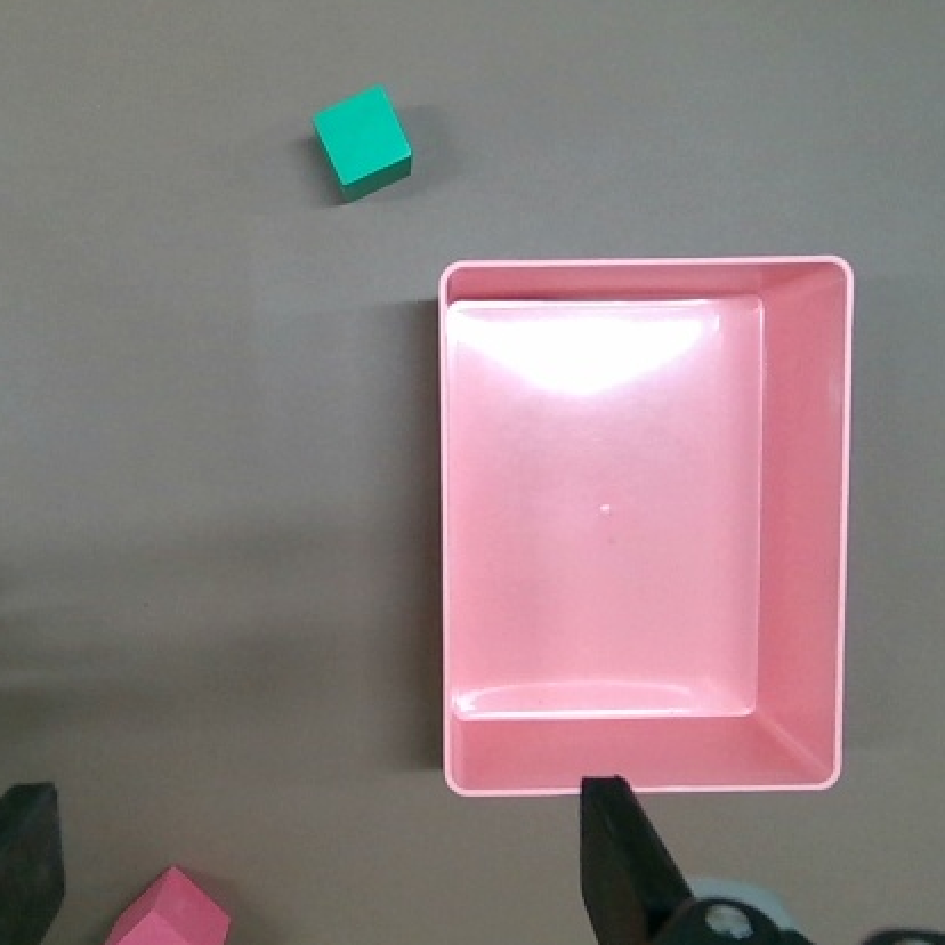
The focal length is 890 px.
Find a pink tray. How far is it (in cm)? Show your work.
Position in the image: (647, 277)
Edges: (645, 262), (651, 791)
Span in pixels = √((651 − 645)² + (791 − 262)²) = 529 px
True span ≈ 32.3 cm
Distance = focal length × true span / span in pixels = 890 × 32.3 / 529 = 54.3 cm
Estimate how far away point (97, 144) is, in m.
0.602
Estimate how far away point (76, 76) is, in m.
0.598
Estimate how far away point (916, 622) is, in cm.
62.2
